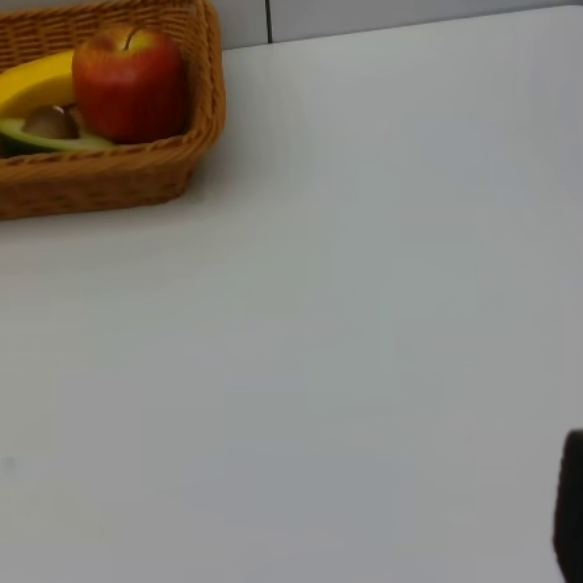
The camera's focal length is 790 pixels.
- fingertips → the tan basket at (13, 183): 398 mm
